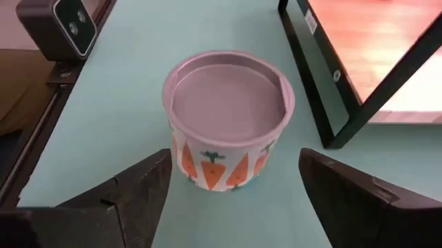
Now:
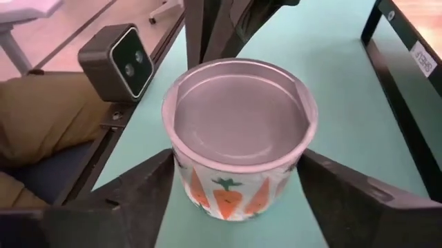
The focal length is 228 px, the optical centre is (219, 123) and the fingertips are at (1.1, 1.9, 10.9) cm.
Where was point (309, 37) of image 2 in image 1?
[237, 6]
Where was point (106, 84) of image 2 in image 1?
[52, 41]
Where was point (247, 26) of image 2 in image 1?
out of view
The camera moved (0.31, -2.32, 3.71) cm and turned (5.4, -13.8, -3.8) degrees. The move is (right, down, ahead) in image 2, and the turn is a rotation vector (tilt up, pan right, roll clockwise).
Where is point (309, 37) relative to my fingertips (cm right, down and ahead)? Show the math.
In image 1: (237, 6)
Lens distortion: small
With the camera's turn undone = (237, 6) rotated by (-5.4, 13.8, 3.8) degrees = (300, 30)
Parallax in x = 300 - 309 = -9 px, too small to triangulate
Estimated depth ≈ 24.1 cm
Right of the camera = (x - centre x) · depth / focal length = (309 - 219) · 24.1 / 228 = 9.5 cm
Down from the camera = (y - centre y) · depth / focal length = (37 - 123) · 24.1 / 228 = -9.1 cm
Offset = (right, down, depth) - fingertips = (9.5, -9.1, 24.1) - (1.1, 1.9, 10.9) = (8.4, -11.0, 13.2) cm
If I closed now, would that point be between the fingertips? no
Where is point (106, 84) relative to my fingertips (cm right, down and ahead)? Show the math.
In image 1: (52, 41)
Lens distortion: small
With the camera's turn undone = (52, 41) rotated by (-5.4, 13.8, 3.8) degrees = (132, 66)
Parallax in x = 132 - 106 = 26 px
Pixels from centre = 132 - 219 = -87 px
Depth = (focal length · move right - pixels from centre · move ahead) / parallax = (228 · 0.31 - (-87) · 3.71) / 26 = (70.68 - (-322.77)) / 26 = 393.45 / 26 = 15.1 cm
Right of the camera = (x - centre x) · depth / focal length = (106 - 219) · 15.1 / 228 = -7.5 cm
Down from the camera = (y - centre y) · depth / focal length = (84 - 123) · 15.1 / 228 = -2.6 cm
Offset = (right, down, depth) - fingertips = (-7.5, -2.6, 15.1) - (1.1, 1.9, 10.9) = (-8.6, -4.5, 4.2) cm
If I closed now, would that point be between the fingertips? no
